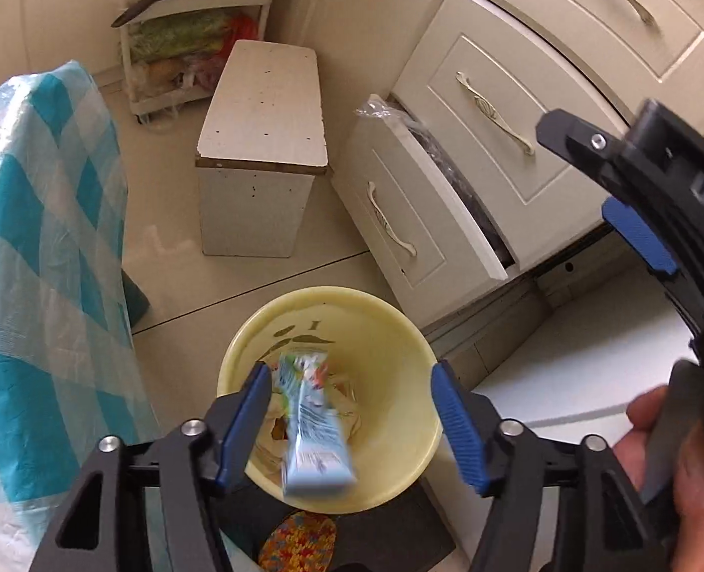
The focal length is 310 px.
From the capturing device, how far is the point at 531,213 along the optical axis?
304 mm

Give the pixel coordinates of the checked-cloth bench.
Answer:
(36,243)

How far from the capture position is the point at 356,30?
40.9cm

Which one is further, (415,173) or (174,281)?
(174,281)

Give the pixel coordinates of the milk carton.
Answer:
(314, 429)

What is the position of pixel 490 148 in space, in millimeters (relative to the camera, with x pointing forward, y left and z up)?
(317, -166, 165)

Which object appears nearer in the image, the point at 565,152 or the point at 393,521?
the point at 565,152

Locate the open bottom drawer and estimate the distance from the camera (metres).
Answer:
[417, 213], 0.415 metres

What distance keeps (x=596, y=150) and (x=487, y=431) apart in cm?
9.1

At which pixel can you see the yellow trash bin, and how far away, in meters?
(405, 343), 0.326 meters

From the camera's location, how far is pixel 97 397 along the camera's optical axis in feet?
0.45

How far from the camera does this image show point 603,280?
2.106 ft

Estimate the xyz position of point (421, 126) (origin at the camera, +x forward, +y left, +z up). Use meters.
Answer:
(0.390, -0.099, 0.226)

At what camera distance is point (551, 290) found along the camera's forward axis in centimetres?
80.1

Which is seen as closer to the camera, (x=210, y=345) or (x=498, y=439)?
(x=498, y=439)

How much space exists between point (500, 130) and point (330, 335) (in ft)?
1.09

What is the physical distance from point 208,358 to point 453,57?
580 millimetres

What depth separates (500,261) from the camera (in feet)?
1.18

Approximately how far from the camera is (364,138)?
0.45 meters

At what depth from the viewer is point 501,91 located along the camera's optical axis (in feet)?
0.89

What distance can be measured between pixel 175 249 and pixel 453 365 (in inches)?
24.09
